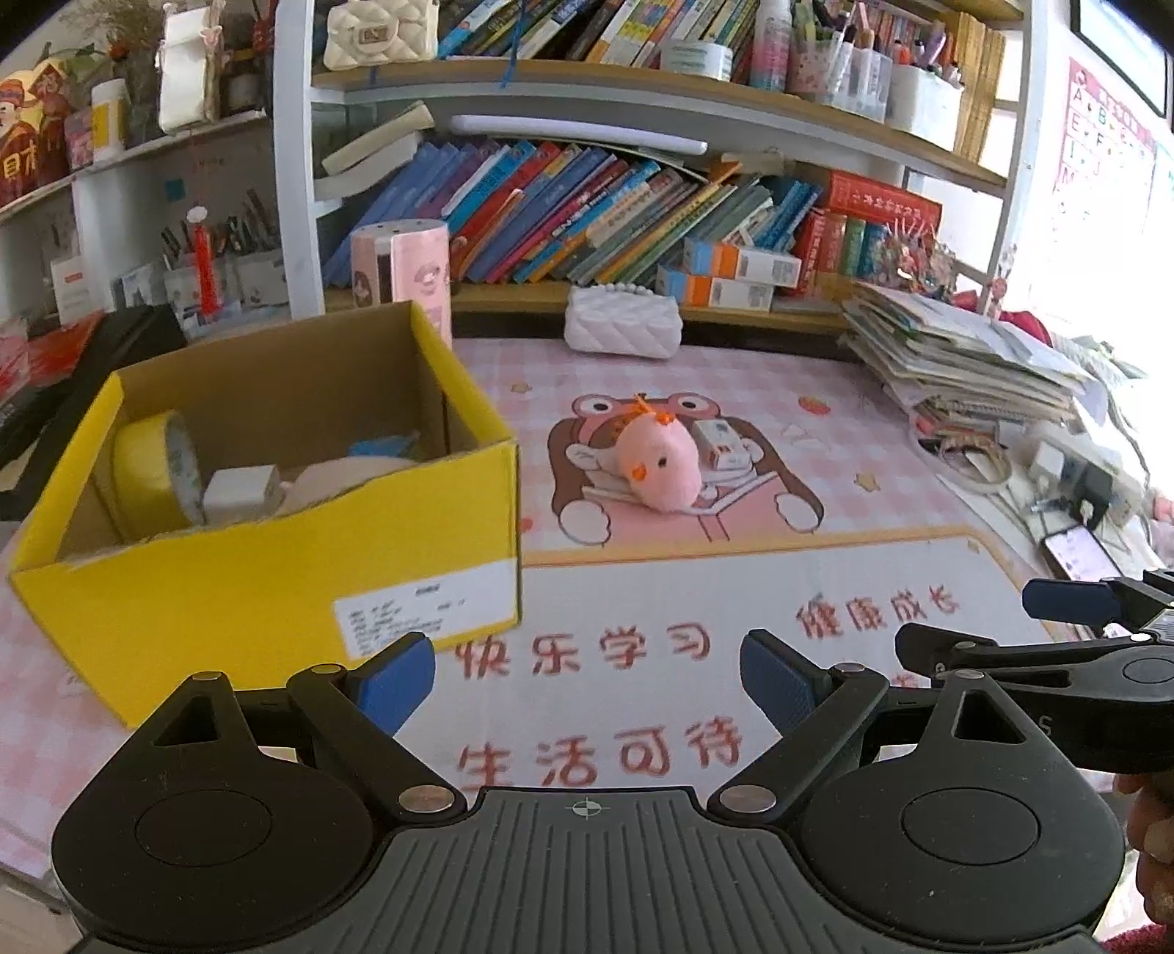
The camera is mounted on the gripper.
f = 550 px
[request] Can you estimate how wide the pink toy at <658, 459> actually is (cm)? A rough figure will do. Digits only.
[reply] 7
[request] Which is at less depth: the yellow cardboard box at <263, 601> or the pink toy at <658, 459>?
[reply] yellow cardboard box
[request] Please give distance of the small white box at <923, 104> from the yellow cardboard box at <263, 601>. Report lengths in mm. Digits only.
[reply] 797
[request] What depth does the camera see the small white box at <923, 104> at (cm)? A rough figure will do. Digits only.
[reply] 44
